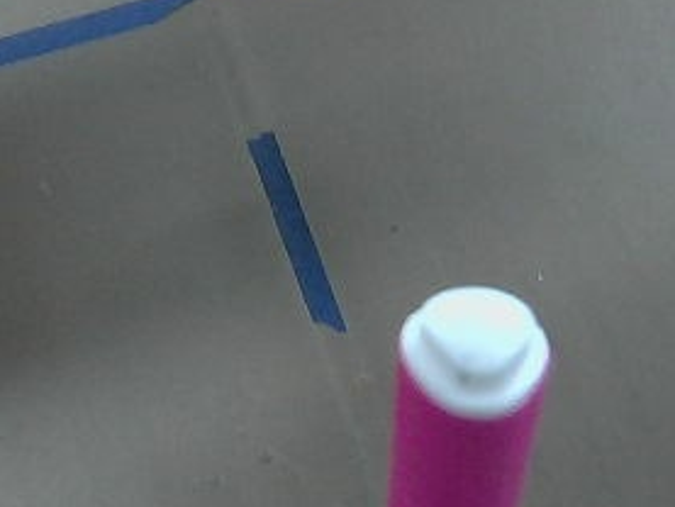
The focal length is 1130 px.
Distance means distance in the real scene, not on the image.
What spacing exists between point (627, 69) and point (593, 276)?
81 mm

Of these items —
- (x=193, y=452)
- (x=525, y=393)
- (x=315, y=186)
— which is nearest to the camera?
(x=525, y=393)

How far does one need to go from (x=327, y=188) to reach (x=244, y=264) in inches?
1.55

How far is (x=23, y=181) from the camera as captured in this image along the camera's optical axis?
0.38 metres

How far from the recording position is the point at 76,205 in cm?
38.1

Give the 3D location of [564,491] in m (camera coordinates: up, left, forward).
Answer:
(-0.079, -0.076, 0.376)

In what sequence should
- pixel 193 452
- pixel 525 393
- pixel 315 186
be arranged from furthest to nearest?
1. pixel 315 186
2. pixel 193 452
3. pixel 525 393

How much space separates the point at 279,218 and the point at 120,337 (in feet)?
0.22

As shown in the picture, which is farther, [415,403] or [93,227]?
[93,227]

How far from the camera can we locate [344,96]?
1.313ft

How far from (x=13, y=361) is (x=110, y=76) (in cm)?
10.3

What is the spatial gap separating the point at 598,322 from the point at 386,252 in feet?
0.26

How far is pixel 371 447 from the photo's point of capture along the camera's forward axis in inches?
14.69

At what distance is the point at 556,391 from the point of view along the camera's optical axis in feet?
1.26

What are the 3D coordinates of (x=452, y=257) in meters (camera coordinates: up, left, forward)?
(-0.001, -0.040, 0.390)

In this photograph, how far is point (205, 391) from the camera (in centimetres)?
37.2

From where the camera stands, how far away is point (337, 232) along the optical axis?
1.275ft

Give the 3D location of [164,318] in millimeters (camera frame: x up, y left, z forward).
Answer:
(-21, 57, 376)

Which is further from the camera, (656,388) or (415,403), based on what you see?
(656,388)

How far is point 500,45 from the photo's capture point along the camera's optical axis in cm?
41.1

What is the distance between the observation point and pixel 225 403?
0.37 meters

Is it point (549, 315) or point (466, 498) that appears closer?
point (466, 498)

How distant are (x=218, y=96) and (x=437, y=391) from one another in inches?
11.70
